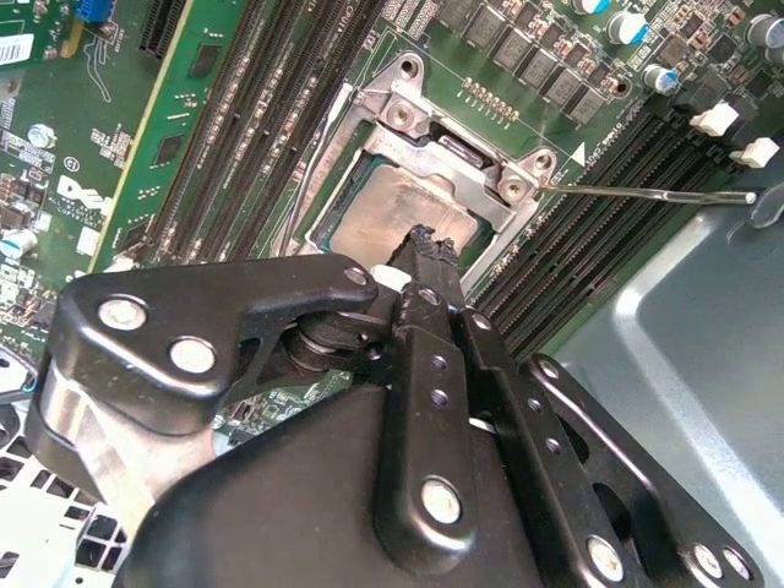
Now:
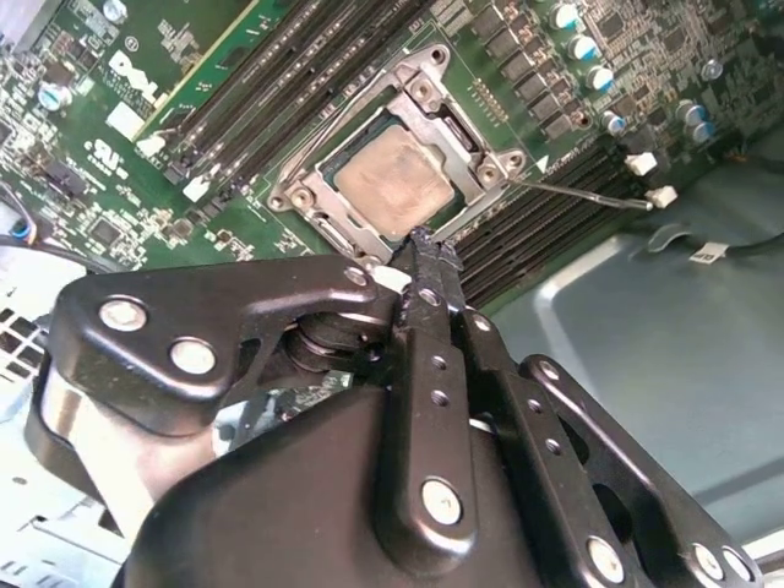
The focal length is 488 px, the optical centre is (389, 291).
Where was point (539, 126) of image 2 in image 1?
[563, 112]
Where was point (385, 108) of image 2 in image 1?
[363, 150]
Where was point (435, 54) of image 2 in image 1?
[405, 67]
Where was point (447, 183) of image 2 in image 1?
[465, 213]
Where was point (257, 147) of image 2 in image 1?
[238, 232]
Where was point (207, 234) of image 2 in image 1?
hidden
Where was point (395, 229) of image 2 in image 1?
hidden
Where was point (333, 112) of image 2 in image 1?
[306, 170]
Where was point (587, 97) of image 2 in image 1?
[616, 56]
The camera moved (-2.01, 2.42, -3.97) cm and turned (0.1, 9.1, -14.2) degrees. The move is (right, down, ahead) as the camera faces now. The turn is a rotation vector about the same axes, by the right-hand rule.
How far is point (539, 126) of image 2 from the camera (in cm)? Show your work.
Same point in image 1: (563, 112)
Lens distortion: small
Without the rotation = (563, 112) rotated by (-0.1, -9.1, 14.2) degrees = (516, 158)
Parallax in y = 158 - 126 = 32 px
Pixels from centre = 158 - 291 = -133 px
Depth = (focal length · move down - pixels from centre · move ahead) / parallax = (488 · 2.42 - (-133) · (-3.97)) / 32 = (1180.96 - 528.01) / 32 = 652.95 / 32 = 20.4 cm
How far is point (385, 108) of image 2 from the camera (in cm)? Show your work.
Same point in image 1: (363, 150)
Lens distortion: small
Without the rotation = (363, 150) rotated by (-0.1, -9.1, 14.2) degrees = (321, 137)
Parallax in x = 321 - 385 = -64 px
Pixels from centre = 321 - 389 = -68 px
Depth = (focal length · move right - pixels from centre · move ahead) / parallax = (488 · (-2.01) - (-68) · (-3.97)) / (-64) = (-980.88 - 269.96) / (-64) = -1250.84 / (-64) = 19.5 cm
